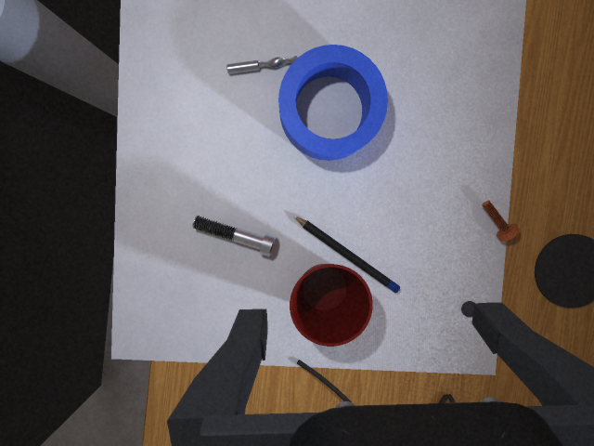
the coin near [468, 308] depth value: 46.9cm
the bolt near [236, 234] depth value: 44.0cm
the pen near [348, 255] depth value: 45.4cm
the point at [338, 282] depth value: 46.2cm
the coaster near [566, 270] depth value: 46.7cm
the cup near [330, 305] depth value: 46.3cm
